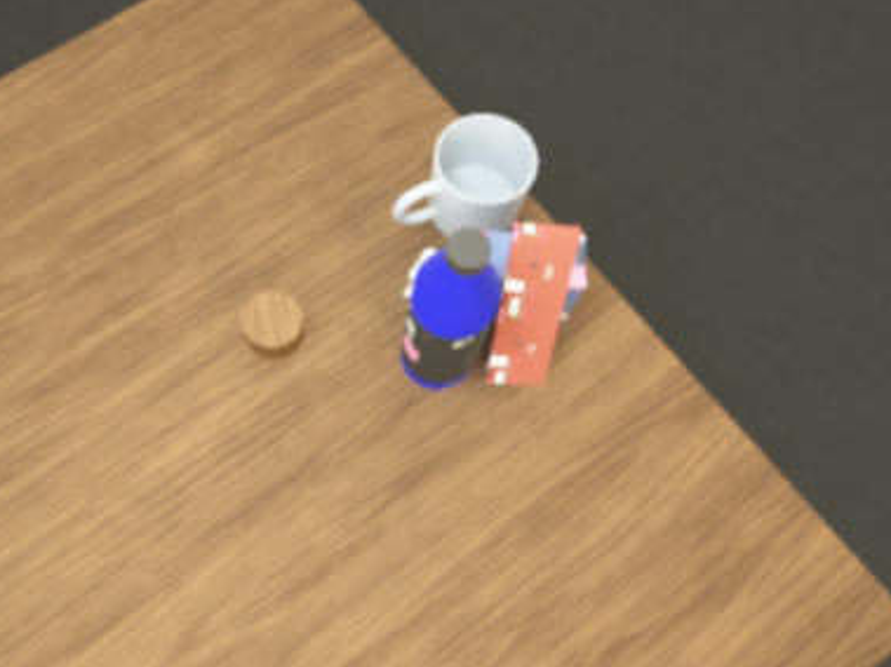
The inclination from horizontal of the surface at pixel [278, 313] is 0 degrees.
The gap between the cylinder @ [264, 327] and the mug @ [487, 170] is 11.6 centimetres.
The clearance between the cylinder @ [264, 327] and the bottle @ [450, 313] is 8.7 centimetres.
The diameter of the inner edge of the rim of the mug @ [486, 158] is 8.4 centimetres.
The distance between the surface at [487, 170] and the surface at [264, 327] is 27.0 centimetres.
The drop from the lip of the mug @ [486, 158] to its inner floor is 7.3 centimetres.
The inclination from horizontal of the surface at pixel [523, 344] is 61 degrees.
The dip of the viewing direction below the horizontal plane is 67 degrees.
